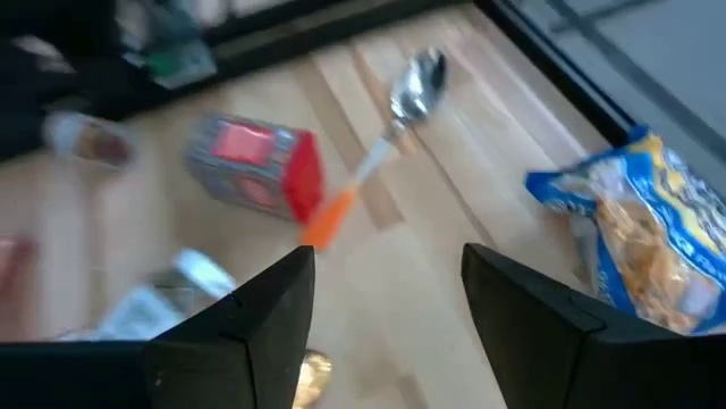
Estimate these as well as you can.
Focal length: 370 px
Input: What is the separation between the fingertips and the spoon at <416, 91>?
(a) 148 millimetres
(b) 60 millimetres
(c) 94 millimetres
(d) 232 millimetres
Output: d
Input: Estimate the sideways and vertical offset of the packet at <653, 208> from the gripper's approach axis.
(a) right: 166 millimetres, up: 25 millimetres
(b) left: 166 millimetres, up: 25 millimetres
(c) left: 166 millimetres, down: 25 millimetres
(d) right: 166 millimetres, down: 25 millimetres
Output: d
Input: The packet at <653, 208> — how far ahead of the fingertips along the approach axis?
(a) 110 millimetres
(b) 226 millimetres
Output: a
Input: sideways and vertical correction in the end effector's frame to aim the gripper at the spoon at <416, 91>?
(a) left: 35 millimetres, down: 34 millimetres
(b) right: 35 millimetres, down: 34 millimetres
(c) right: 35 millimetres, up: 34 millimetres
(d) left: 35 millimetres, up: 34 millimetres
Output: c
